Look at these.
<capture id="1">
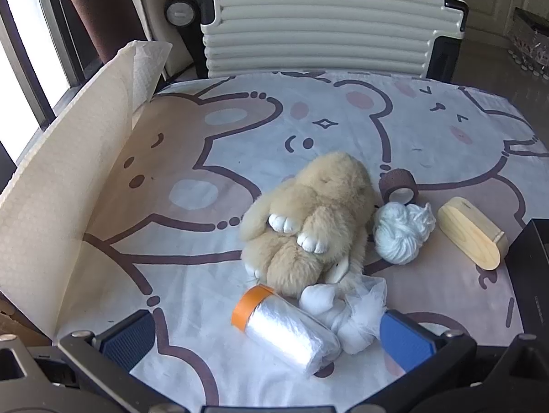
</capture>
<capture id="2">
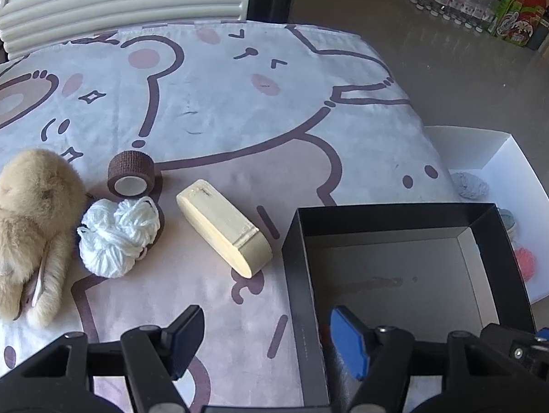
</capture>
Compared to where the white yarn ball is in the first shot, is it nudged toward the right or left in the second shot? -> Left
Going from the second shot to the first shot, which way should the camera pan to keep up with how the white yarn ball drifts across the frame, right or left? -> Right
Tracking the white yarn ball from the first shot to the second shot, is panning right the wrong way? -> Yes
